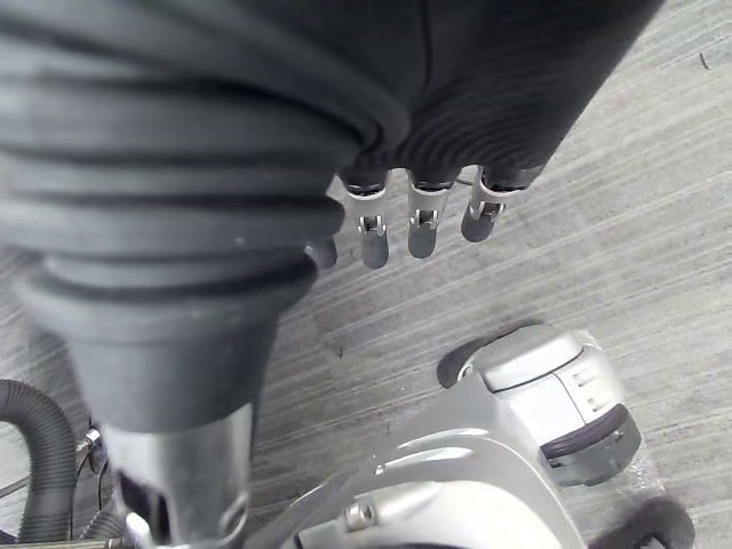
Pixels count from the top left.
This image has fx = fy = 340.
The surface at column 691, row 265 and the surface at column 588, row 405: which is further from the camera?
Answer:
The surface at column 691, row 265
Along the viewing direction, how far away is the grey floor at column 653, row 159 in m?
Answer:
About 0.498 meters
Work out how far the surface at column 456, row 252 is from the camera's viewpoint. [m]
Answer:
About 0.567 meters
